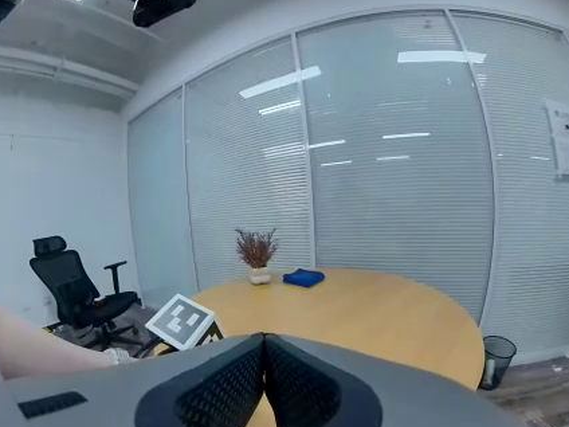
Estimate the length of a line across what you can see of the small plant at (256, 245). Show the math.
Physical size ≈ 15.5 cm
Opposite edges: (256, 232), (256, 267)
Size in the image = 267 - 232 = 35 px
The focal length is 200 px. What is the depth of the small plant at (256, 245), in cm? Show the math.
Distance = focal length × physical size / size in the image = 200 × 15.5 / 35 = 88.6 cm
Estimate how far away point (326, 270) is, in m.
1.06
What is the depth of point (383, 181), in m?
1.00
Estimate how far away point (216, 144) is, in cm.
145.0
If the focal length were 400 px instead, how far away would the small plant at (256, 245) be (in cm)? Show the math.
Distance = focal length × physical size / size in the image = 400 × 15.5 / 35 = 177.1 cm
